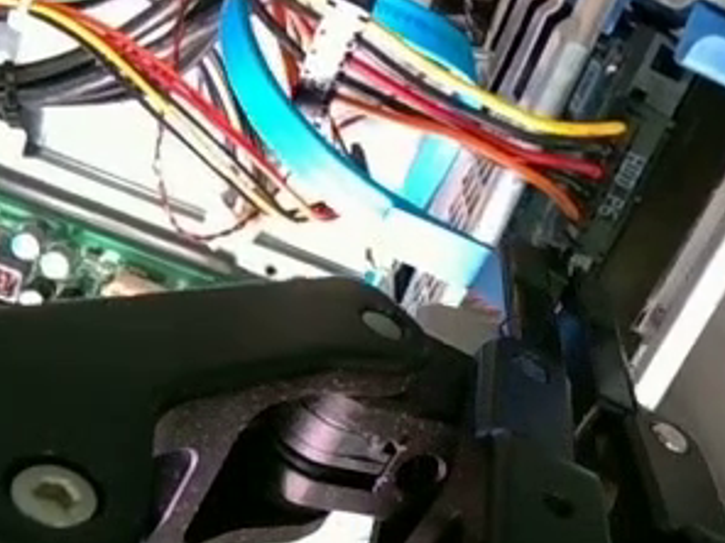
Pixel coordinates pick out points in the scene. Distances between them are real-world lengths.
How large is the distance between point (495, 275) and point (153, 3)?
0.136m

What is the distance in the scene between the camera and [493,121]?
0.501ft

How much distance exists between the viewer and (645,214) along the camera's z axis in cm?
16.0

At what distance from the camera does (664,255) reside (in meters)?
0.164

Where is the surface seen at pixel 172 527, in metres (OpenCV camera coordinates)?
(-0.019, 0.026, 0.100)

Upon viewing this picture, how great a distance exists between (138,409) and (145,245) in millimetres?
240

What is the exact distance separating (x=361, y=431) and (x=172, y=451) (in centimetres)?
2.7

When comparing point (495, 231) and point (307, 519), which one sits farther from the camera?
point (495, 231)

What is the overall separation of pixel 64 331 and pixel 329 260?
0.234m

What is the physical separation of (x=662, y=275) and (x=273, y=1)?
7.8cm

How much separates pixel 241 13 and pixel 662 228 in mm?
77

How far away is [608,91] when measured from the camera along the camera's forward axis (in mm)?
157

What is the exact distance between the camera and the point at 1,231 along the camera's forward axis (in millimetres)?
314

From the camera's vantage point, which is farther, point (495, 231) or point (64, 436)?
point (495, 231)

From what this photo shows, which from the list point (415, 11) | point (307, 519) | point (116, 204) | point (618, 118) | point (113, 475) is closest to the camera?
point (113, 475)

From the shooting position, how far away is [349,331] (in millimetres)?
110

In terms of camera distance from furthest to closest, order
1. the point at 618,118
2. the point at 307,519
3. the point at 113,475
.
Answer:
the point at 618,118 → the point at 307,519 → the point at 113,475

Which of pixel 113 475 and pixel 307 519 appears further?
pixel 307 519

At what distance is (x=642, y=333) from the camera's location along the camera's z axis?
170 millimetres

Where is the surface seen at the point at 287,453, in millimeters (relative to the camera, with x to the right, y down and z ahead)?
(-8, 21, 111)

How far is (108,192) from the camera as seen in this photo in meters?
0.317

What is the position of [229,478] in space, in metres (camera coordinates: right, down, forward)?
(-0.015, 0.024, 0.111)

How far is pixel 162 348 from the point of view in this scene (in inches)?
3.68
